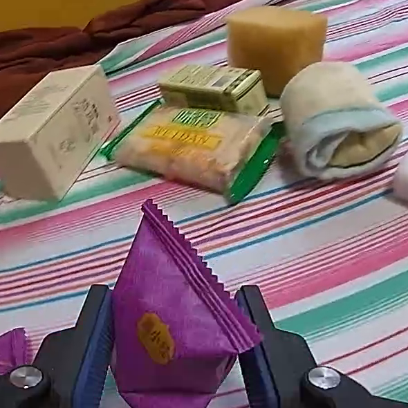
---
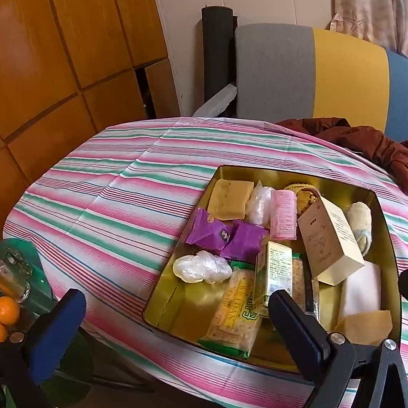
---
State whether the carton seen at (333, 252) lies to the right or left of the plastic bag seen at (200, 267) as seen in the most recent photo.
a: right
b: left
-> a
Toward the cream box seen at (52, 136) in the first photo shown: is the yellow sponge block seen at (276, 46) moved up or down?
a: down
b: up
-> a
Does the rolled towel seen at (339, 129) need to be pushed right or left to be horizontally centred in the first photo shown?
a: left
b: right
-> a
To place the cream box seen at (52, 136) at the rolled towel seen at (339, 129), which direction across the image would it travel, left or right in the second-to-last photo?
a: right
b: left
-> a
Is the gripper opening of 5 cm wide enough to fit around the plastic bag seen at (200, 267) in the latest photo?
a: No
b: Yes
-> b
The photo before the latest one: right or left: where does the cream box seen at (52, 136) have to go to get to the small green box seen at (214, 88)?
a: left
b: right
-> b
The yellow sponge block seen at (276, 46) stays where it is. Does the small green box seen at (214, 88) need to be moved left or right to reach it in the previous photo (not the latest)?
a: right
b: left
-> a
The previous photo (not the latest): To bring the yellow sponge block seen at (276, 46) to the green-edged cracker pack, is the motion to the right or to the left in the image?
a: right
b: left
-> b
